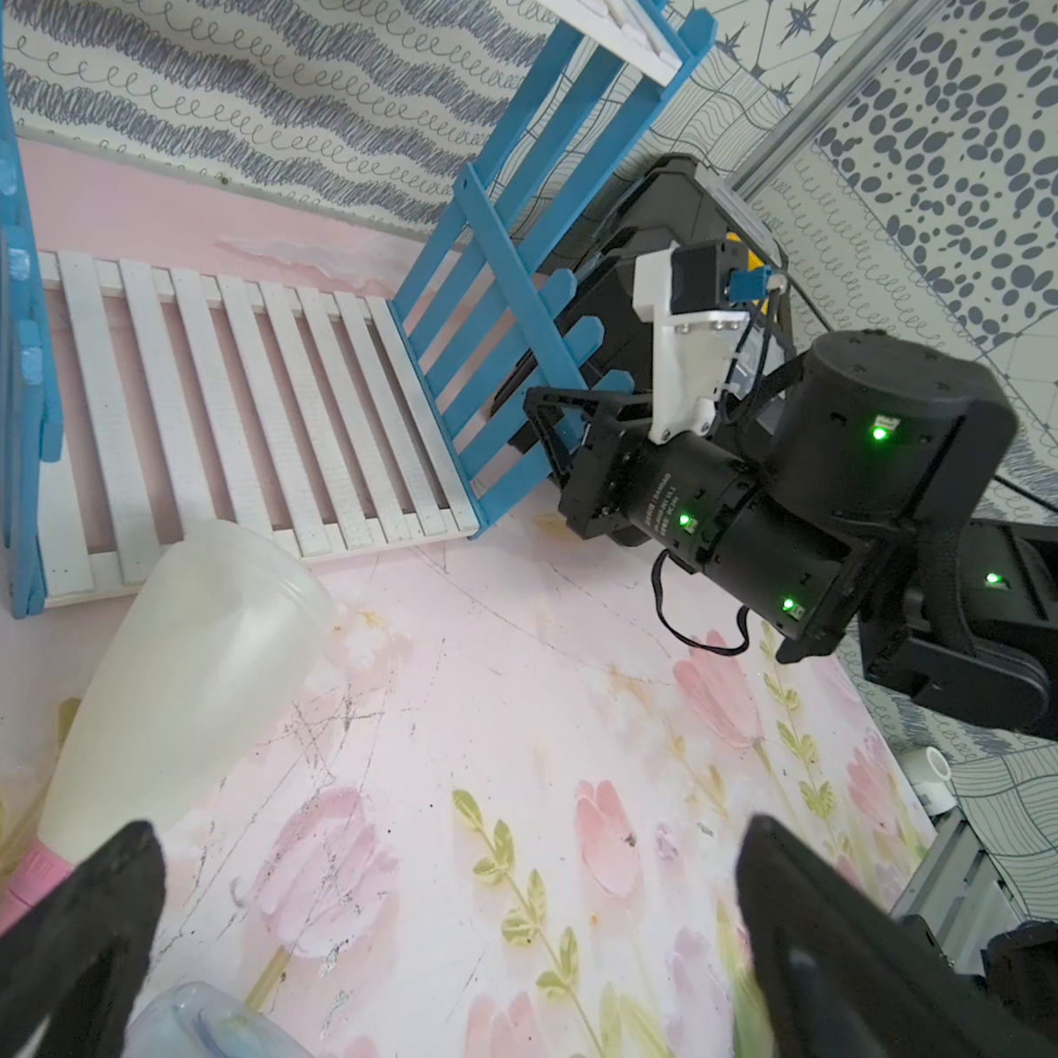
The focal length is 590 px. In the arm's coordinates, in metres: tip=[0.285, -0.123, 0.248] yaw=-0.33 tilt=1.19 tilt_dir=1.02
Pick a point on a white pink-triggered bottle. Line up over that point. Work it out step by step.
White pink-triggered bottle: at (201, 661)
Where the gripper would land: (189, 950)
Gap right in the picture: about -0.031 m (as if seen from straight overhead; perspective puts the point's pixel right of the landing spot)
Gap up in the picture: about 0.084 m
Picture right, in the arm's axes = (cos(yaw), sin(yaw)) = (cos(-0.33), sin(-0.33)) = (0.946, -0.324)
Picture up, in the arm's axes = (-sin(yaw), cos(yaw)) = (0.324, 0.946)
Move = gap right * picture right + gap up * picture up = -0.031 * (0.946, -0.324) + 0.084 * (0.324, 0.946) = (-0.002, 0.090) m
New position = tip + move = (0.285, -0.123) + (-0.002, 0.090) = (0.283, -0.033) m
Distance to move = sqrt((-0.002)^2 + 0.090^2) = 0.090 m
Lined up already (within 0.02 m)? 0.090 >= 0.02, so no
